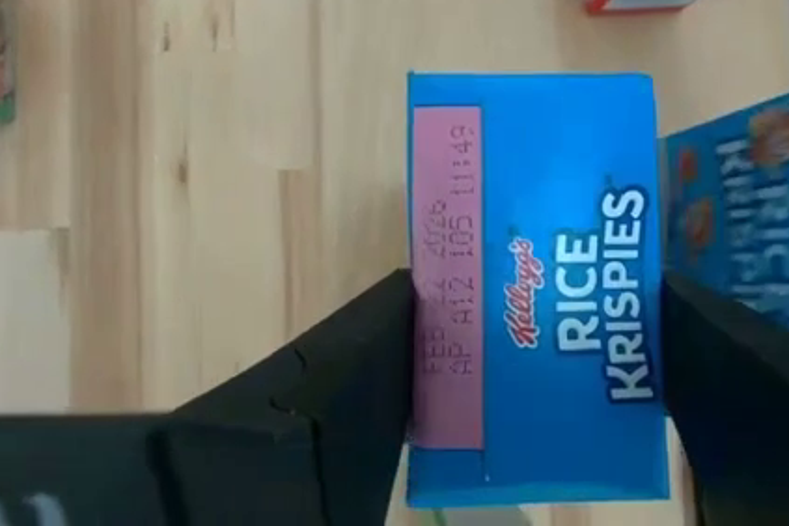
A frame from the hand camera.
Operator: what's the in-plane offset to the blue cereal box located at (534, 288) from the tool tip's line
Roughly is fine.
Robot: left 2 millimeters; up 8 millimeters
